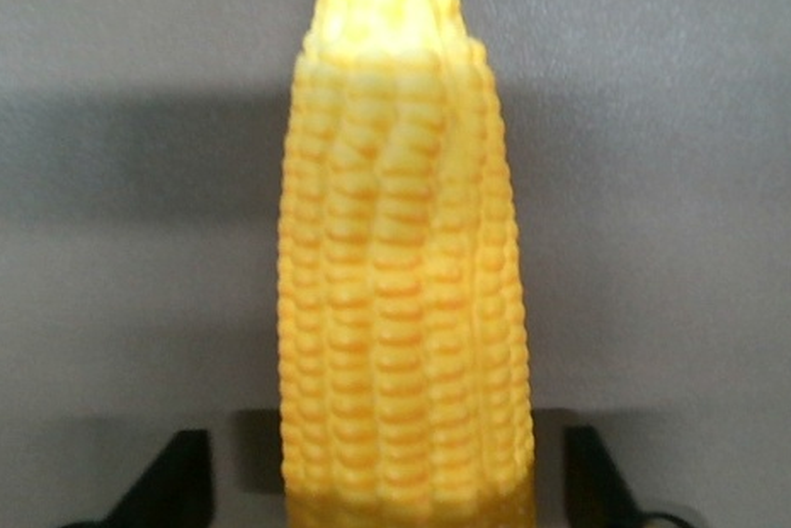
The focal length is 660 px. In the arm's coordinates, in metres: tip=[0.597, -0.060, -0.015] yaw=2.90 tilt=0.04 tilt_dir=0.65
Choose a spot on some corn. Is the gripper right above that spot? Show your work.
Corn: at (407, 440)
Where the gripper would land: (389, 443)
Offset right in the image ≈ 0.007 m
Offset up in the image ≈ 0.025 m
Image right, in the arm's axes = (cos(yaw), sin(yaw)) = (cos(2.90), sin(2.90)) = (-0.971, 0.239)
Image up, in the arm's axes = (-sin(yaw), cos(yaw)) = (-0.239, -0.971)
Move = offset right × image right + offset up × image up = 0.007 × (-0.971, 0.239) + 0.025 × (-0.239, -0.971) = (-0.013, -0.023) m
New position = tip + move = (0.597, -0.060) + (-0.013, -0.023) = (0.584, -0.083) m
Length of the move = √((-0.013)² + (-0.023)²) = 0.026 m
Lined up (within 0.02 m)? 0.026 ≥ 0.02, so no
